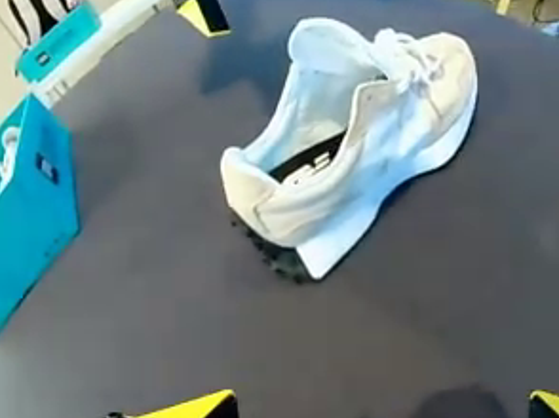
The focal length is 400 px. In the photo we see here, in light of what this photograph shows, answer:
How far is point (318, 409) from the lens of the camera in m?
0.27

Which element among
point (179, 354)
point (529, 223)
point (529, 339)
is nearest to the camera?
point (529, 339)

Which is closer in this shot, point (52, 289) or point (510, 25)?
point (510, 25)

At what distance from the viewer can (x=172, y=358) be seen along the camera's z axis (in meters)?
0.36

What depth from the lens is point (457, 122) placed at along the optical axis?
334 mm

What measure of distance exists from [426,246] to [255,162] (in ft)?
0.51

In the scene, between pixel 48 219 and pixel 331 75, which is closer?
pixel 331 75

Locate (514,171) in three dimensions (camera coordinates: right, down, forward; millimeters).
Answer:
(203, -37, 309)

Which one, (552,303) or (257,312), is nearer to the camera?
(552,303)

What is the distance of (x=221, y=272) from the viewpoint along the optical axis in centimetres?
38.5

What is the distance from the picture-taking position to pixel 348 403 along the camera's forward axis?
0.27 meters

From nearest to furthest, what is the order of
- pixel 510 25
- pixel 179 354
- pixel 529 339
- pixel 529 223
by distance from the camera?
pixel 529 339 → pixel 529 223 → pixel 179 354 → pixel 510 25

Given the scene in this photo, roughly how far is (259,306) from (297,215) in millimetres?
103

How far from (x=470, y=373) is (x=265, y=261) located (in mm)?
205

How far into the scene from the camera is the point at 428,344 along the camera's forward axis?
0.26 m

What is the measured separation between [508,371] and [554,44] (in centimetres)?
39.5

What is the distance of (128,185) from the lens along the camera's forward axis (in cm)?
55.0

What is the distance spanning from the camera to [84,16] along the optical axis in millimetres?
1480

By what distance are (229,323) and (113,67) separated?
816 millimetres

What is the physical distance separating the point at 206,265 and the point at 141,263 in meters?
0.10

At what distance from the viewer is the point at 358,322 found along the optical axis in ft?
0.98

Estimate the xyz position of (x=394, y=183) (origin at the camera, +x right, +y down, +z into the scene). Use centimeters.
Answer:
(9.9, -2.3, 33.8)

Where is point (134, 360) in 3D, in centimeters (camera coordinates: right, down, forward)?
(-15.7, 14.7, 37.6)
